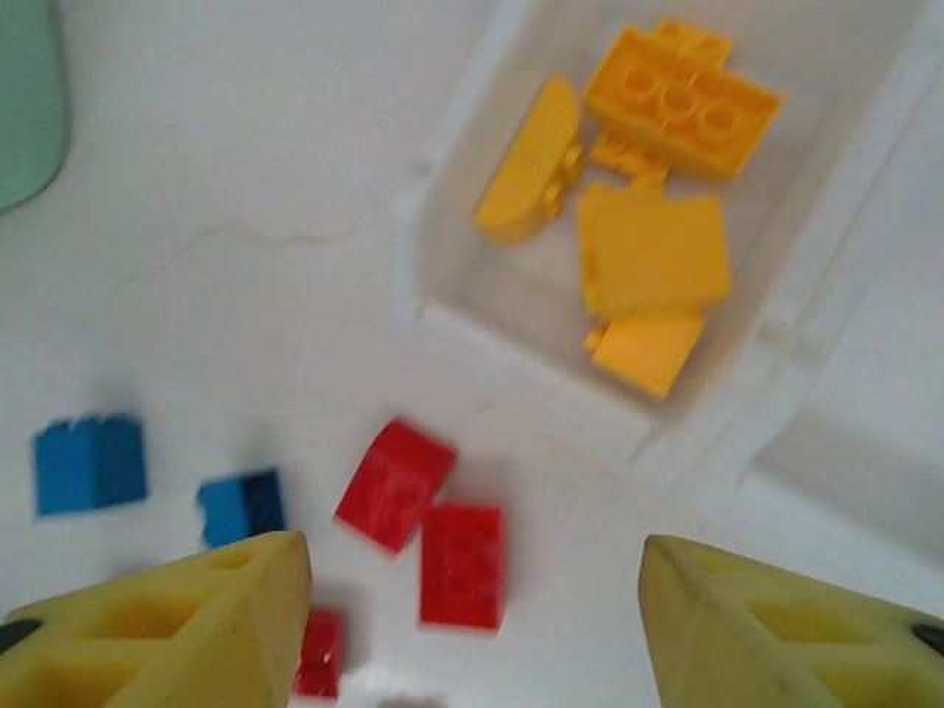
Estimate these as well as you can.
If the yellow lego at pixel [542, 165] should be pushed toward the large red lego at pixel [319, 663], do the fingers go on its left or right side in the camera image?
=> right
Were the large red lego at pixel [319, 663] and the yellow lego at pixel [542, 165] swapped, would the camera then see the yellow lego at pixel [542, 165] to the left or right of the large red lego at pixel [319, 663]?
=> left
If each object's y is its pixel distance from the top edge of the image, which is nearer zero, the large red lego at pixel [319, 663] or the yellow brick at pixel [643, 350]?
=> the yellow brick
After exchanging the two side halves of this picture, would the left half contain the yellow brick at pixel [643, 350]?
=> yes
